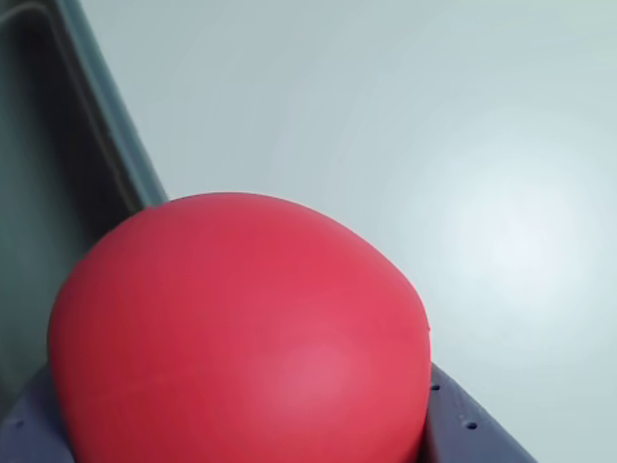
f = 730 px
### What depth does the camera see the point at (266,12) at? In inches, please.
Approximately 12.6 in.

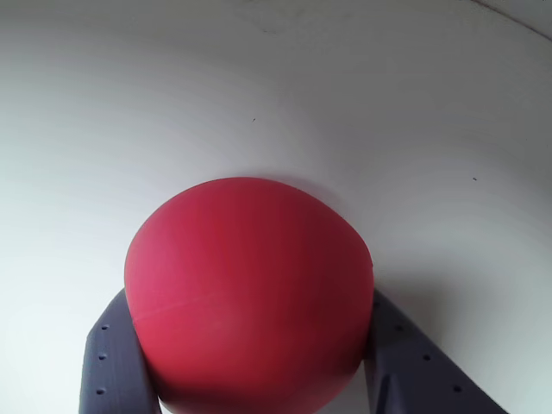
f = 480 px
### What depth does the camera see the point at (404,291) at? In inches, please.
Approximately 5.7 in.

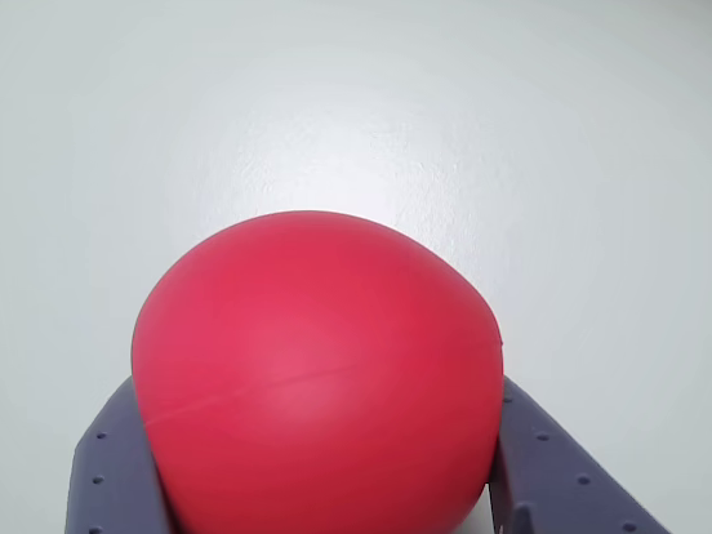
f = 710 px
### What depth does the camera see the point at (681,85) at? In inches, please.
Approximately 8.3 in.

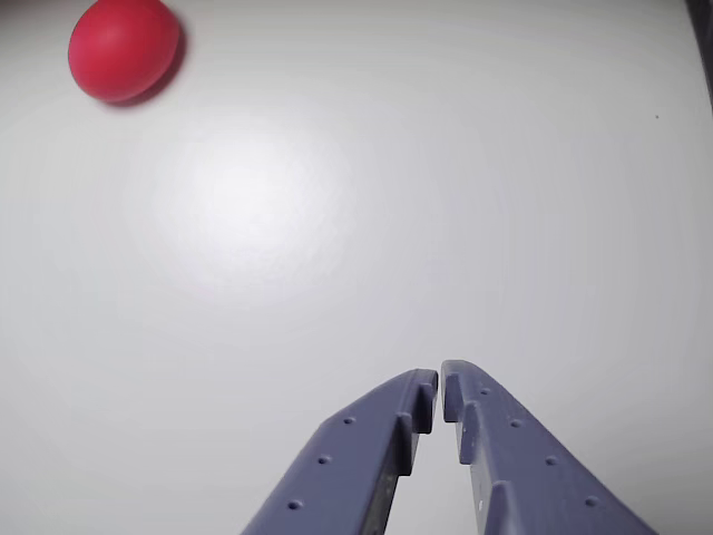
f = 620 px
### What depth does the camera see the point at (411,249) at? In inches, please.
Approximately 12.2 in.

